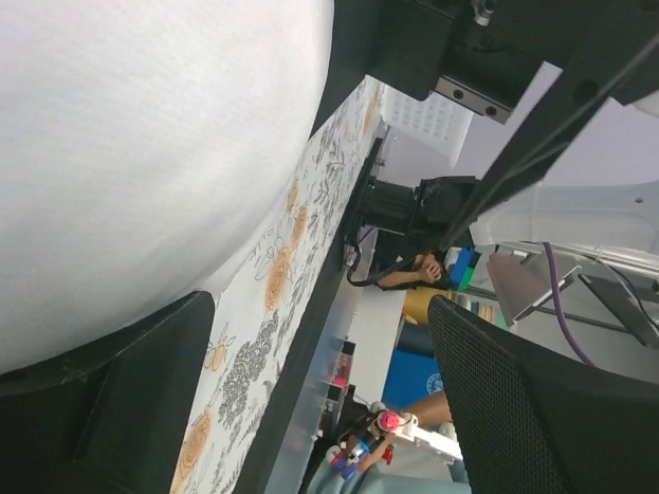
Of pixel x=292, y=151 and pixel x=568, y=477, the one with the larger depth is pixel x=292, y=151.
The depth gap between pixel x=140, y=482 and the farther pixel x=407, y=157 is 74.2 cm.
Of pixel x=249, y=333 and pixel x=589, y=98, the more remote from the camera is pixel x=249, y=333.
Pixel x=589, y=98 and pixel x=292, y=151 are 11.6 cm apart.
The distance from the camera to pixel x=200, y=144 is 8.6 cm.
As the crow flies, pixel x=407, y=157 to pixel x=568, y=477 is 80.6 cm.
